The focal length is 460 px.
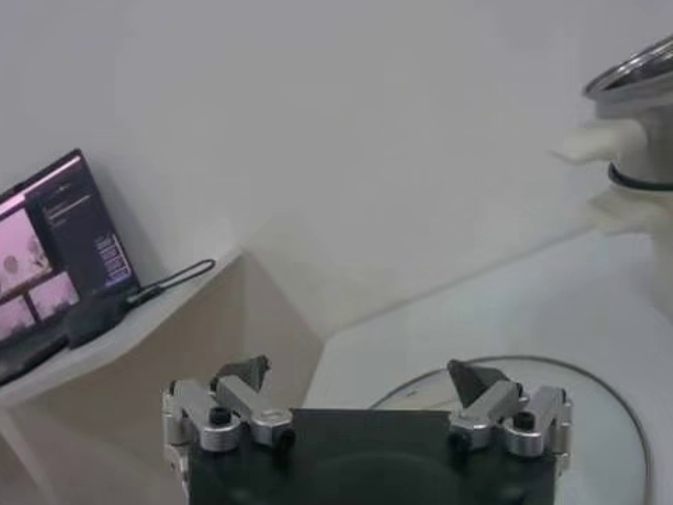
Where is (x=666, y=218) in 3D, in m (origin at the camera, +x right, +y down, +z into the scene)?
(0.229, -0.024, 0.315)

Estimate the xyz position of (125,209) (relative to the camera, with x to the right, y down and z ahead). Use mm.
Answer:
(-353, -72, 774)

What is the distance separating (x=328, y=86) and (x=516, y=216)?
33.1 centimetres

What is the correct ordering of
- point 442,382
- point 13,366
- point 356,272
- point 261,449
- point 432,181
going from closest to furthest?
point 261,449 < point 442,382 < point 13,366 < point 432,181 < point 356,272

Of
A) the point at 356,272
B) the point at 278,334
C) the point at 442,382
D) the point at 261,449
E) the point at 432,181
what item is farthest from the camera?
the point at 278,334

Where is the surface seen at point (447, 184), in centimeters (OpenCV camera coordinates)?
(16.3, -9.9, 67.2)

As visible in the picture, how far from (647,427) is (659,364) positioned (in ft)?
0.235

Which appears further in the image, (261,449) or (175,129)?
(175,129)

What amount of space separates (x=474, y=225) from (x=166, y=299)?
17.35 inches

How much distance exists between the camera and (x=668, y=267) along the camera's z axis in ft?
1.179

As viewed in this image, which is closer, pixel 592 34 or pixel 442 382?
pixel 442 382

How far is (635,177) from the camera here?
12.95 inches

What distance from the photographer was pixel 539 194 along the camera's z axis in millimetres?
654

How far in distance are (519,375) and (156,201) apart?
1.984ft

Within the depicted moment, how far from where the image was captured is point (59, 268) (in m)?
0.777

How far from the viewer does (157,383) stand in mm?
858

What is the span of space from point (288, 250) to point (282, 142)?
169 mm

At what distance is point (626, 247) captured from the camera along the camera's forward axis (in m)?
0.560

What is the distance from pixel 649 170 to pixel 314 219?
48.2cm

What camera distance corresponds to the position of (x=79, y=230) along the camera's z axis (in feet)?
2.489

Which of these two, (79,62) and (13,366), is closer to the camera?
(13,366)

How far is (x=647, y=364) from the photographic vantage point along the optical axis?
37.9 cm

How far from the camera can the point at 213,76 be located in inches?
27.08
